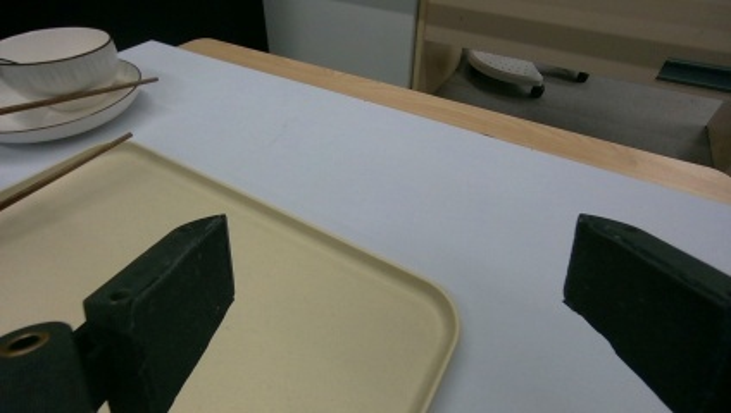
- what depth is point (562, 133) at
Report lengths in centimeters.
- 44.7 centimeters
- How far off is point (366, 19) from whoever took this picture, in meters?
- 1.427 meters
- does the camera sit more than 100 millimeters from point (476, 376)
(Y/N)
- Y
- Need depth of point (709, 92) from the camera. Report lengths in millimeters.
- 1096 millimeters
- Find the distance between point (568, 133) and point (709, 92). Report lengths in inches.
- 40.9 inches
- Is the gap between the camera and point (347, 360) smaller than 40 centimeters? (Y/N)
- Y
